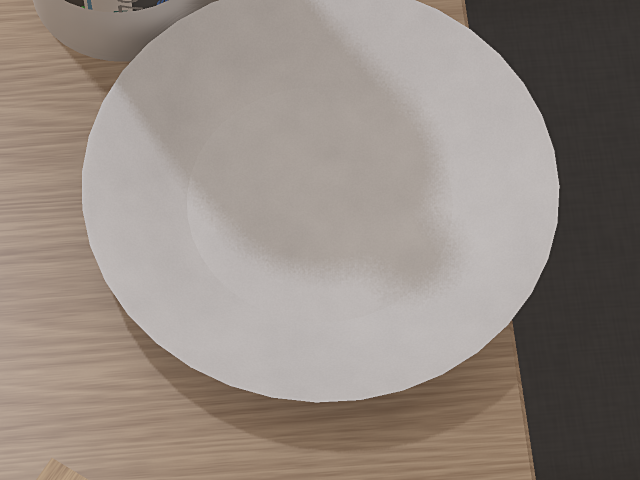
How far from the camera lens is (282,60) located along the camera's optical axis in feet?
2.61

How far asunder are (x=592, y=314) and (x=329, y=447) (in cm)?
98.8

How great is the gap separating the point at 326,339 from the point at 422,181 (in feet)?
0.29

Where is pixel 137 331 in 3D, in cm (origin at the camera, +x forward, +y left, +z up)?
(74.4, 7.7, -3.9)

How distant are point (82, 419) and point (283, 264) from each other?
4.24 inches

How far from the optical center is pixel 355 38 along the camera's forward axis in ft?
2.61

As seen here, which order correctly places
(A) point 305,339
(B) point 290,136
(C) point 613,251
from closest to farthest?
(A) point 305,339 → (B) point 290,136 → (C) point 613,251

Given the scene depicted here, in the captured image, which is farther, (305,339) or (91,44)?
(91,44)

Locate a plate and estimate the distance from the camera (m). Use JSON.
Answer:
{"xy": [320, 194], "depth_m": 0.771}

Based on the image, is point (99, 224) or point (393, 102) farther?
point (393, 102)

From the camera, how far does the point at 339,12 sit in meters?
0.80

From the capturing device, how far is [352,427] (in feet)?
2.39

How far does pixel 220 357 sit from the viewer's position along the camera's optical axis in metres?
0.72

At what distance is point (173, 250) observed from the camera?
2.468 feet

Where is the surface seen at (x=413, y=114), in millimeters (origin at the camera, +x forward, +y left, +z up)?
(789, -42, 56)

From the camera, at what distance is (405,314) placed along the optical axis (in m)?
0.74

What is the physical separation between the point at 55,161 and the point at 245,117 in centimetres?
8.6

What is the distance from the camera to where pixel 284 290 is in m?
0.75
